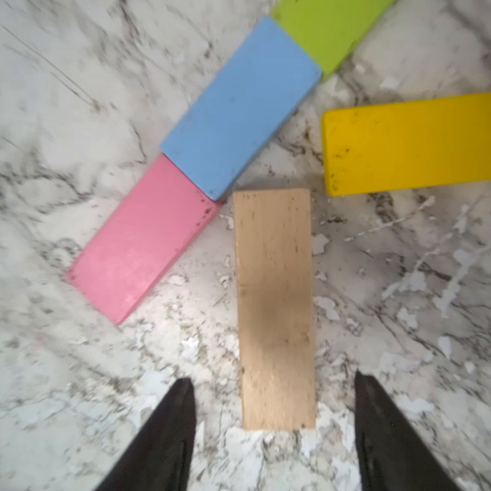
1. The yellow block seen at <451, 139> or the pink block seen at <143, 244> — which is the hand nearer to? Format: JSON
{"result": "pink block"}
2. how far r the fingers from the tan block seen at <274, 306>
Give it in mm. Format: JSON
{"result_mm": 35}
